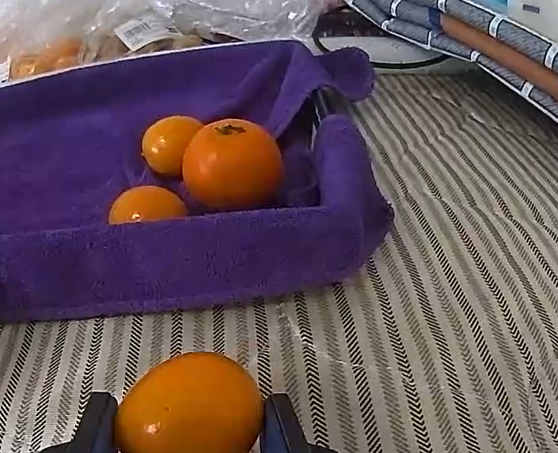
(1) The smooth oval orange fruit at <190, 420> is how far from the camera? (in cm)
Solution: 9.8 cm
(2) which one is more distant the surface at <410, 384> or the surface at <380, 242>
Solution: the surface at <380, 242>
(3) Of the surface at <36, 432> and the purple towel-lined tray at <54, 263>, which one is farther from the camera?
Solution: the purple towel-lined tray at <54, 263>
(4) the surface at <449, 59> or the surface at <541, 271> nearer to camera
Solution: the surface at <541, 271>
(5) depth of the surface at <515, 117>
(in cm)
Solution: 30.8 cm
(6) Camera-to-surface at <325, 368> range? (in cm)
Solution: 15.9 cm
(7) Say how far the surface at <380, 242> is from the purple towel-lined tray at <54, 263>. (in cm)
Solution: 13.1 cm
